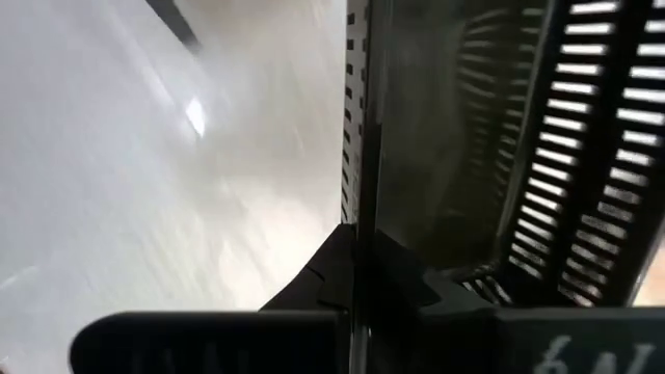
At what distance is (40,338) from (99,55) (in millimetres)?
237

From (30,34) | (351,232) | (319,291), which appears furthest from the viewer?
(30,34)

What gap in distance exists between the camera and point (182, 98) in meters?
0.27

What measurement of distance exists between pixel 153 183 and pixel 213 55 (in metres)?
0.11

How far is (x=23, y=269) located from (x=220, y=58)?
0.23 metres

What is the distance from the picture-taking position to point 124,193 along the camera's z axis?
0.28 metres

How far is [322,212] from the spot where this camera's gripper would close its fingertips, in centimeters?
19.4

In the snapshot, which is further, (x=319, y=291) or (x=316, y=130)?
(x=316, y=130)

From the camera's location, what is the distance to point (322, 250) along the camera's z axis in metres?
0.09

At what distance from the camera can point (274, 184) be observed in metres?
0.29

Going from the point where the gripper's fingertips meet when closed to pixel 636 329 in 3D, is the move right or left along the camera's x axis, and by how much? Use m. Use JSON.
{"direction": "right", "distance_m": 0.024}

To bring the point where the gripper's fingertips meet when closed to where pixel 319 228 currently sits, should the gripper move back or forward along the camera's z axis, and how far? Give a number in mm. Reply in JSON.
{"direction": "forward", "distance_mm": 194}

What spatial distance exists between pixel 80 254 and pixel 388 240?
291 millimetres

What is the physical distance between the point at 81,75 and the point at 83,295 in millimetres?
177

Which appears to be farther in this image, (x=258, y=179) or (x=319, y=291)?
(x=258, y=179)

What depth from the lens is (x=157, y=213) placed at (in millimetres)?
281

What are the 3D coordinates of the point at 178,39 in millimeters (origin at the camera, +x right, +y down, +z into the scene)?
(-121, -115, 262)

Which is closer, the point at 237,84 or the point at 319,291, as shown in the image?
the point at 319,291

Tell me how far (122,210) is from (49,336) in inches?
4.96

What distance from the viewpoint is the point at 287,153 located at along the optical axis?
29.0 cm

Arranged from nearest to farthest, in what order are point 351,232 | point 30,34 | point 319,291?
point 319,291 < point 351,232 < point 30,34

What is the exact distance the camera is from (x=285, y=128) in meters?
0.29

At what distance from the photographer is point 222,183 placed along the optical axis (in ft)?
0.94

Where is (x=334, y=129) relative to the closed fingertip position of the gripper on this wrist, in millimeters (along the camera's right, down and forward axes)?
(-12, -69, 183)

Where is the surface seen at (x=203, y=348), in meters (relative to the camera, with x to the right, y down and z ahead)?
(-0.015, 0.018, 0.038)

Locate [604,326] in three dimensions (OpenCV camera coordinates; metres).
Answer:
(0.031, 0.016, 0.039)

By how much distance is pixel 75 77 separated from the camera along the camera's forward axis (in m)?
0.26
